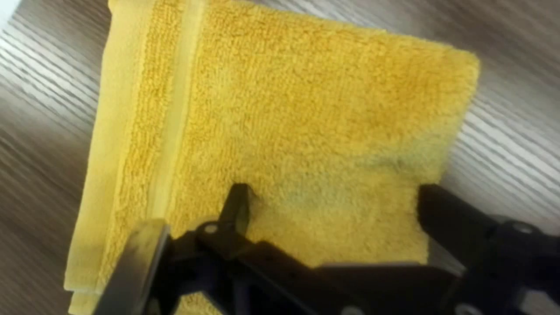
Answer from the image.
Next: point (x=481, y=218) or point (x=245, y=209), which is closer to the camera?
Point (x=481, y=218)
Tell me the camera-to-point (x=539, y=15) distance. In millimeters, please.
Approximately 157 mm
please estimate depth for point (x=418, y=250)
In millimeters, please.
Approximately 153 mm
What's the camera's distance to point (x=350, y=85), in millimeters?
Approximately 152 mm
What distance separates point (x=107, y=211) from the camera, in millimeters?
Approximately 164 mm
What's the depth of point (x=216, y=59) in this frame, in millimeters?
Approximately 157 mm
